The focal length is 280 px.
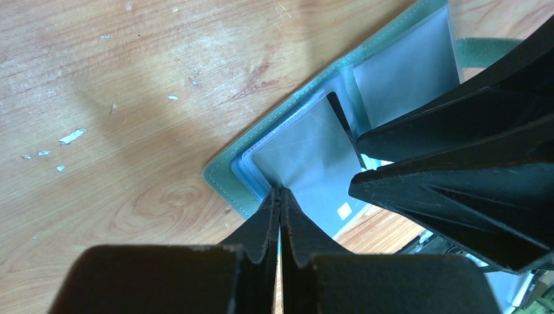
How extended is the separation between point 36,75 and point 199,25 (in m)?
0.056

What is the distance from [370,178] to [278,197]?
4.5 centimetres

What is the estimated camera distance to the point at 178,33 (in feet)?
0.345

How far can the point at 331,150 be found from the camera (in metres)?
0.159

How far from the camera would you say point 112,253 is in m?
0.033

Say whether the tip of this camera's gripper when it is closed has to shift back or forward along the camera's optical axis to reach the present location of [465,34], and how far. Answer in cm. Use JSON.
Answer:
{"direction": "forward", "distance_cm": 3.7}

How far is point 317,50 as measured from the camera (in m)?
0.137

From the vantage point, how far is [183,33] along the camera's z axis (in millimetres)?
106

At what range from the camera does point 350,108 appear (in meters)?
0.154

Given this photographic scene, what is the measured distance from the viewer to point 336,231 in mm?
187

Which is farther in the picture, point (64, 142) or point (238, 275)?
point (64, 142)

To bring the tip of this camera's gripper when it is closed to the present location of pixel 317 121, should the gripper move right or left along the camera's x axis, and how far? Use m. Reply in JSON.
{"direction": "right", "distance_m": 0.020}

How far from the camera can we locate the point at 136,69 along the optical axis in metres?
0.103

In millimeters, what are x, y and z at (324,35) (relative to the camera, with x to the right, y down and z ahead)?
(20, -60, 135)

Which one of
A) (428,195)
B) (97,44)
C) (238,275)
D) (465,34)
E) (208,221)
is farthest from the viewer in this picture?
(465,34)

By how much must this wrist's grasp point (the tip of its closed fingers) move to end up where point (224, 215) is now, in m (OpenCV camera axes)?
(-0.029, 0.012, 0.000)

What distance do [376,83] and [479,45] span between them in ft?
0.318

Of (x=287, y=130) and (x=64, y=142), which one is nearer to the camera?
(x=64, y=142)

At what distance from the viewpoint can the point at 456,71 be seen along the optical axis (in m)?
0.181

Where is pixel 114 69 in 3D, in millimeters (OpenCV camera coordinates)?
(-60, -32, 100)

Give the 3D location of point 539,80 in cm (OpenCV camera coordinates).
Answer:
(10.1, -3.1, 10.9)

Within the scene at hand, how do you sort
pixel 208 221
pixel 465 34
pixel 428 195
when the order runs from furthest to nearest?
pixel 465 34
pixel 208 221
pixel 428 195

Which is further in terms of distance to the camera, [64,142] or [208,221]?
[208,221]

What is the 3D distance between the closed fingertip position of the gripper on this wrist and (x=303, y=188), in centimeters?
1.7

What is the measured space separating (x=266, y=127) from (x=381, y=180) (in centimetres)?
5.9

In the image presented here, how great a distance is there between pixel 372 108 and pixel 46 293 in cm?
18.0

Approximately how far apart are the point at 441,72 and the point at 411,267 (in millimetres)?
179
